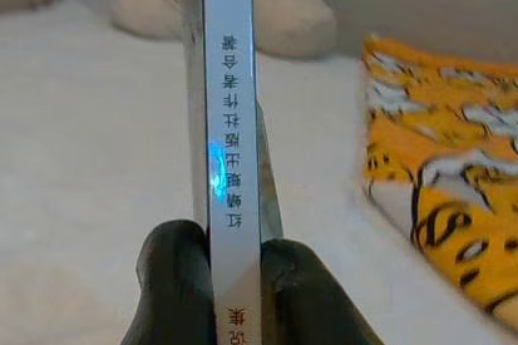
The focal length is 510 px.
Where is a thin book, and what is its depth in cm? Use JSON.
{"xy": [230, 112], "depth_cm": 9.1}
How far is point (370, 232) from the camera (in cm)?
43.7
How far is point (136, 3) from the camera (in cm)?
99.7
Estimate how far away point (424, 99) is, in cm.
78.4
